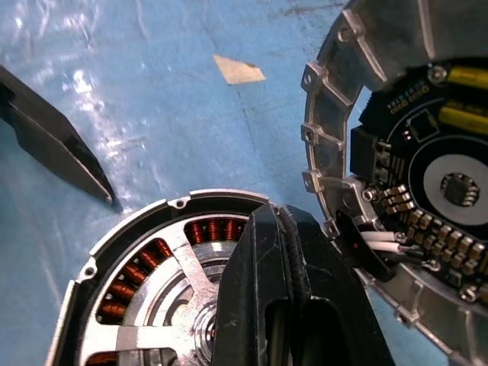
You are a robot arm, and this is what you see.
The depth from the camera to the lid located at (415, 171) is 2.8 in.
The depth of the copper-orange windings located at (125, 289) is 3.9 in.
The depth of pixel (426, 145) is 2.6 in.
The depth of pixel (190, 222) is 4.4 in.
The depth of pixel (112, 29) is 7.2 in.
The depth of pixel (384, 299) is 3.6 in.
